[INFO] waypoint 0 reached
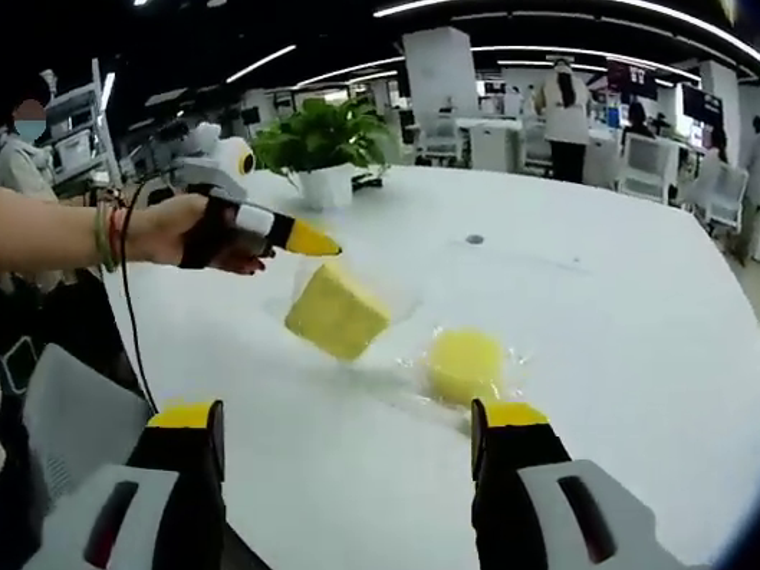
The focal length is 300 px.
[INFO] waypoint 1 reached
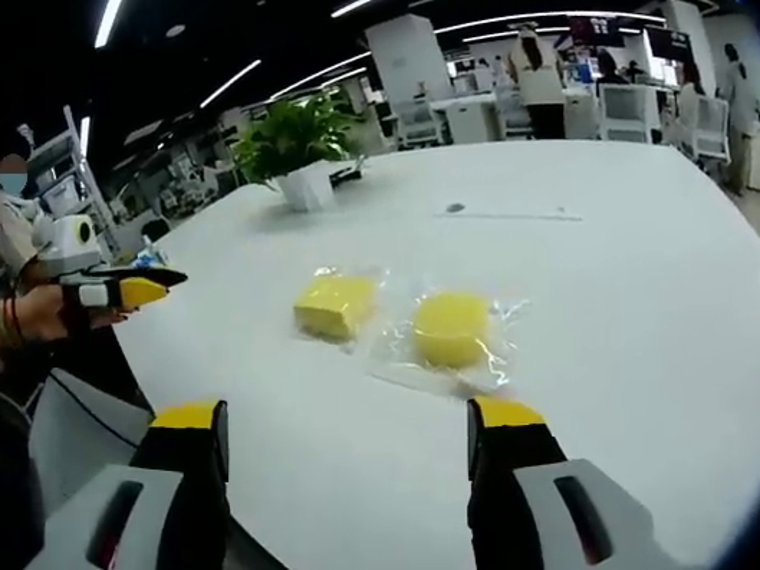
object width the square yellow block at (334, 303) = 10.1 cm
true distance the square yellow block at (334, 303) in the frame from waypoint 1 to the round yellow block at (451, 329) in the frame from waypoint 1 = 15.0 cm
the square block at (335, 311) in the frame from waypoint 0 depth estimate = 29.4 cm
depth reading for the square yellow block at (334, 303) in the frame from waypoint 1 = 36.8 cm
